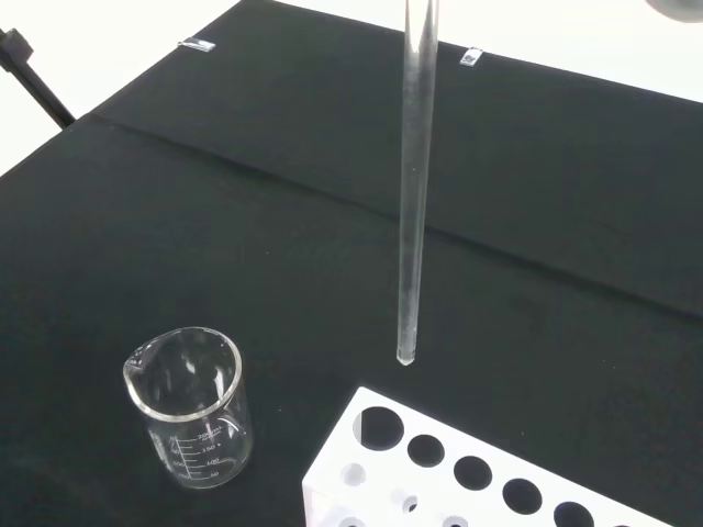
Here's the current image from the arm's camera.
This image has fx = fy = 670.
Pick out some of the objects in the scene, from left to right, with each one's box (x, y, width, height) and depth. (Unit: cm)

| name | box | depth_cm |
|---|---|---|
| black stand | [0, 30, 75, 98] | 73.0 |
| glass beaker | [123, 327, 130, 162] | 46.3 |

